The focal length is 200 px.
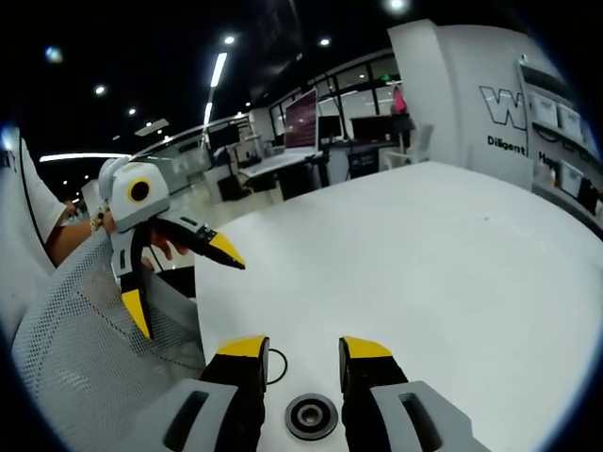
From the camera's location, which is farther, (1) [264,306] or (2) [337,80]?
(2) [337,80]

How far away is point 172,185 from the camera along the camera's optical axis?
166.78 inches

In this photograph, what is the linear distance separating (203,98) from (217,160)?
1.663m

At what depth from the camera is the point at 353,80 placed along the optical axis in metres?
2.819

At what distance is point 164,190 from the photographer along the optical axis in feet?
0.604

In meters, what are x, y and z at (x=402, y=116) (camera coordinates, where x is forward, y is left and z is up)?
(1.775, -1.141, 1.421)

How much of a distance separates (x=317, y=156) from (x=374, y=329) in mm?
587

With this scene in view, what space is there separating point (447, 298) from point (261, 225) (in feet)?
1.355

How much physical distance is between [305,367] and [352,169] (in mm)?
2140

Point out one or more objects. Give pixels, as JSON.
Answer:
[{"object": "wheel", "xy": [313, 416]}]

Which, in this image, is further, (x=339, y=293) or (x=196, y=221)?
(x=339, y=293)

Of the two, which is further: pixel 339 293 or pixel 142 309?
pixel 339 293

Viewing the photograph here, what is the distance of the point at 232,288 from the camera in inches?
11.40

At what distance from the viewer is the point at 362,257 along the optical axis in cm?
30.3

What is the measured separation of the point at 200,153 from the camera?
438.1 centimetres

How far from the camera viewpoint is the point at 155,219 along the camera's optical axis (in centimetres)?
18.9

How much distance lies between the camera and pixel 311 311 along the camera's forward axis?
230 mm

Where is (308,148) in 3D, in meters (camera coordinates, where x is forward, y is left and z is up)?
(0.662, -0.016, 0.326)
